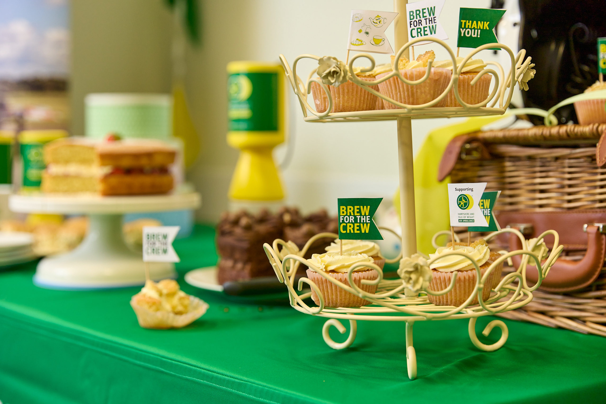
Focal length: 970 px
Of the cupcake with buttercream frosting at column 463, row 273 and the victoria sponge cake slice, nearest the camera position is the cupcake with buttercream frosting.
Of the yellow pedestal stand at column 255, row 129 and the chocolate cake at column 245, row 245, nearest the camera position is the chocolate cake.
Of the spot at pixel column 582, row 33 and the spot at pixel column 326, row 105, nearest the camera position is the spot at pixel column 326, row 105.
